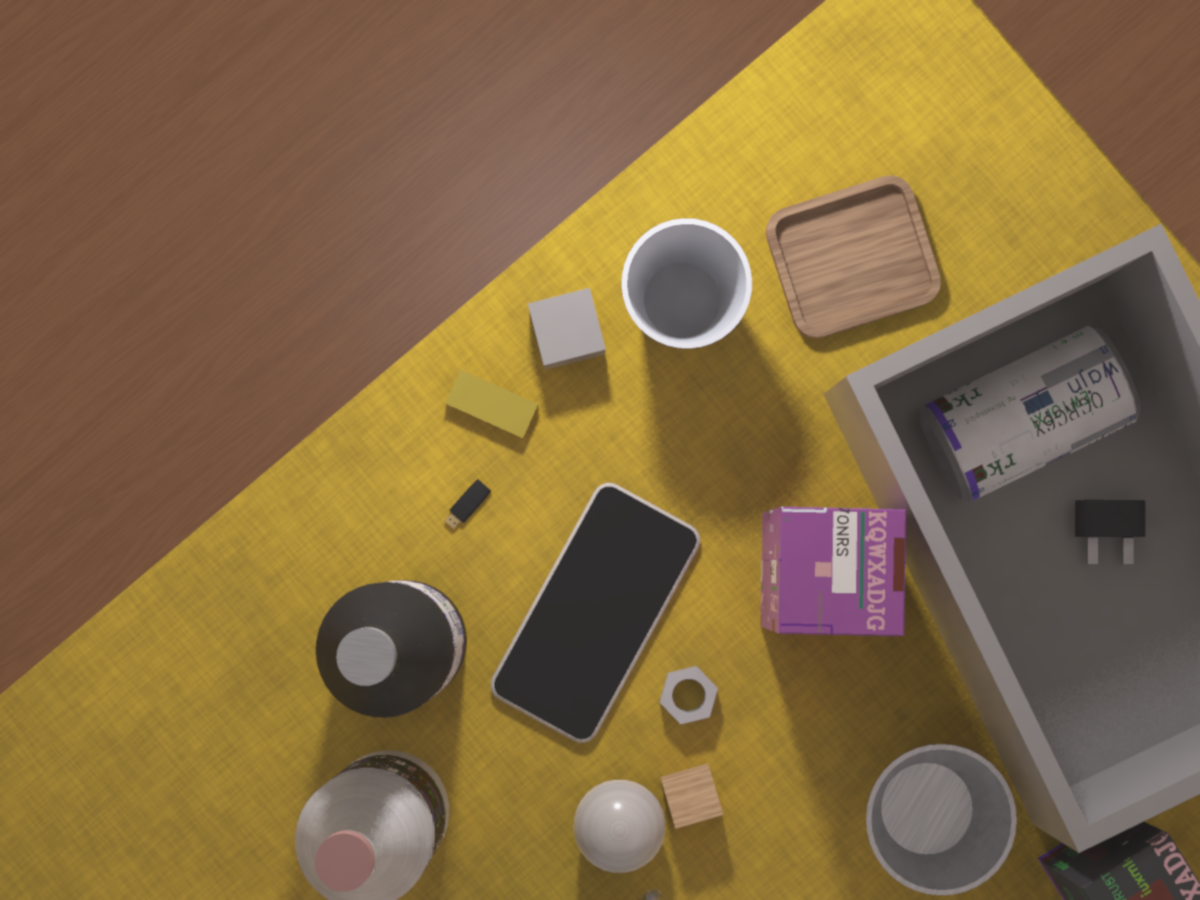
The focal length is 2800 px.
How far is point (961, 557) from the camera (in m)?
1.76
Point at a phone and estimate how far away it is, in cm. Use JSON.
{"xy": [595, 612], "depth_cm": 174.9}
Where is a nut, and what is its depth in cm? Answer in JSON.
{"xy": [695, 713], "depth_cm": 173.8}
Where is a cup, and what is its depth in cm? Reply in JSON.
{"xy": [686, 283], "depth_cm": 176.2}
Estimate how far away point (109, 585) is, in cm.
265.4
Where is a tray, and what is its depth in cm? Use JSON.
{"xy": [853, 257], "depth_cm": 176.3}
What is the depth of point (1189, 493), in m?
1.76
